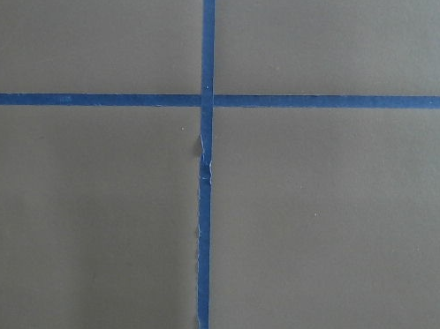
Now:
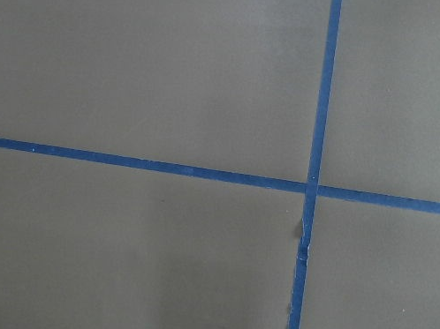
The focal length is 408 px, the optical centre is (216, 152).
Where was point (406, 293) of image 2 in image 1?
[317, 196]
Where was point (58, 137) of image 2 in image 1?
out of view
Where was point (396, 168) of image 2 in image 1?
[295, 63]
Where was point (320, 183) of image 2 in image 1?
[215, 92]
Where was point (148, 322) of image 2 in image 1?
[48, 271]
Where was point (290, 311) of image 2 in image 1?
[198, 235]
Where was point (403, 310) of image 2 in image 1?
[315, 214]
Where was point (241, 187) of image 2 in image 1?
[129, 109]
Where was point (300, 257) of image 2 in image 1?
[203, 177]
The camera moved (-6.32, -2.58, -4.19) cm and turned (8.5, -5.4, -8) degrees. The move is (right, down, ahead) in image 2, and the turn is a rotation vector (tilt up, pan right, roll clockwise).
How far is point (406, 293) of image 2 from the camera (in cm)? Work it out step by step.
Match in image 1: (317, 196)
Lens distortion: small
Corrected for the turn = (317, 196) rotated by (-8.5, 5.4, 8) degrees = (351, 278)
Disparity in x = 351 − 406 = -55 px
Pixels from centre = 351 − 216 = 135 px
Depth = (focal length × move right − pixels from centre × move ahead) ÷ disparity = (408 × (-6.32) − 135 × (-4.19)) ÷ (-55) = (-2578.56 − (-565.65)) ÷ (-55) = -2012.91 ÷ (-55) = 36.6 cm
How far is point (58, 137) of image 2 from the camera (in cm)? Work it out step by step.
Match in image 1: out of view, so can't triangulate
Depth by eye ≈ 42.9 cm
